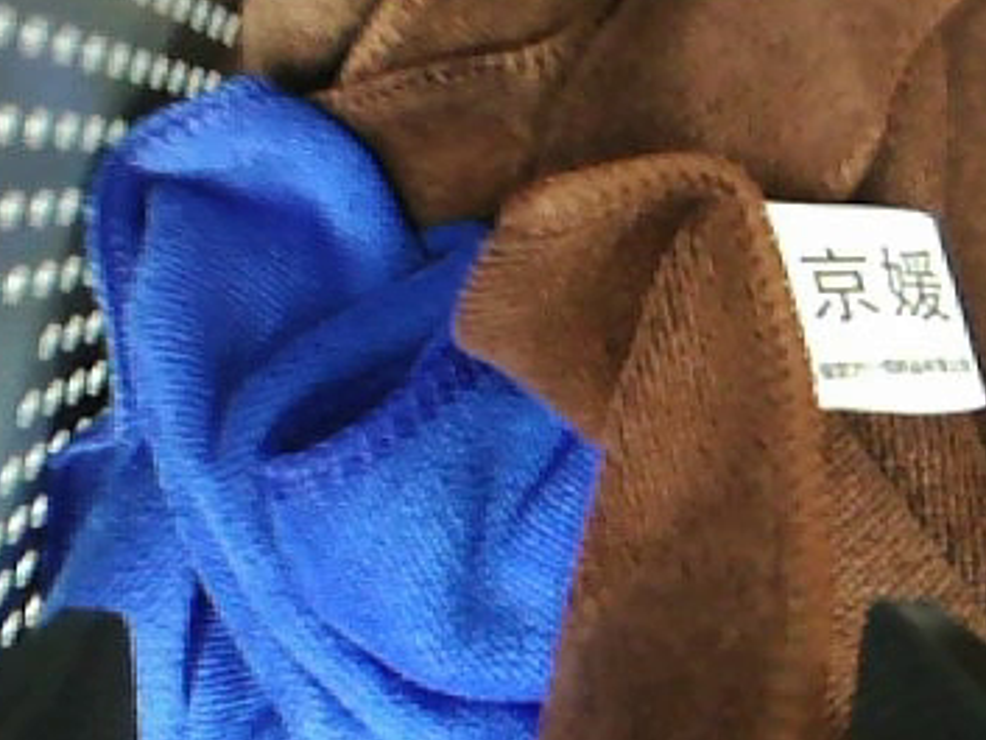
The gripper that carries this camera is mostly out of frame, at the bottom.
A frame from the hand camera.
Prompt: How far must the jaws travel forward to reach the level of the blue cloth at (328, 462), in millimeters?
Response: 57 mm in the pointing direction.

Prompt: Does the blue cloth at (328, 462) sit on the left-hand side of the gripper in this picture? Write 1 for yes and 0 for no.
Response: 1

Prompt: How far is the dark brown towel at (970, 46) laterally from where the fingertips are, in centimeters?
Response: Approximately 6.5 cm to the right.

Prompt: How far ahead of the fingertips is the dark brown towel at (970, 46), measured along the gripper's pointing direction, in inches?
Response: 3.2 in ahead.

